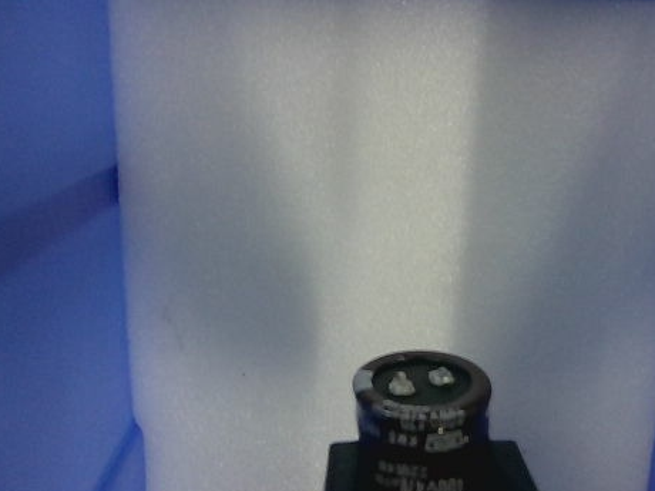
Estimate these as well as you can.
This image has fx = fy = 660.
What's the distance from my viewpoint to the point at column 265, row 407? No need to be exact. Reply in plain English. The camera depth at the point at column 265, row 407 is 22 centimetres.
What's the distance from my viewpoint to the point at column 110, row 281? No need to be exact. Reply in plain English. The camera depth at the point at column 110, row 281 is 20 centimetres.
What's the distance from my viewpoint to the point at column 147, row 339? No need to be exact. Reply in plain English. The camera depth at the point at column 147, row 339 is 22 centimetres.
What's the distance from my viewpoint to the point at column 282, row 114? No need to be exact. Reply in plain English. The camera depth at the point at column 282, row 114 is 20 centimetres.
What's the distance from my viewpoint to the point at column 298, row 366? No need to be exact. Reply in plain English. The camera depth at the point at column 298, row 366 is 22 centimetres.
